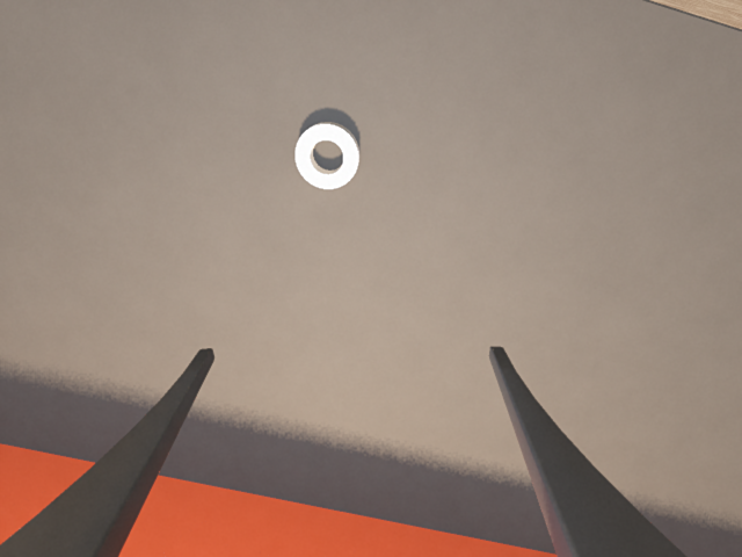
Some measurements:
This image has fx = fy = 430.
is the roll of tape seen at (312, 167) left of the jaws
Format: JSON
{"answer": true}
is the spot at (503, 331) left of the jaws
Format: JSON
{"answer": false}
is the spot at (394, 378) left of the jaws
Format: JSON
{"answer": false}
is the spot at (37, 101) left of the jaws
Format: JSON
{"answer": true}
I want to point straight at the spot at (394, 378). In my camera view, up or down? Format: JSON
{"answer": "down"}
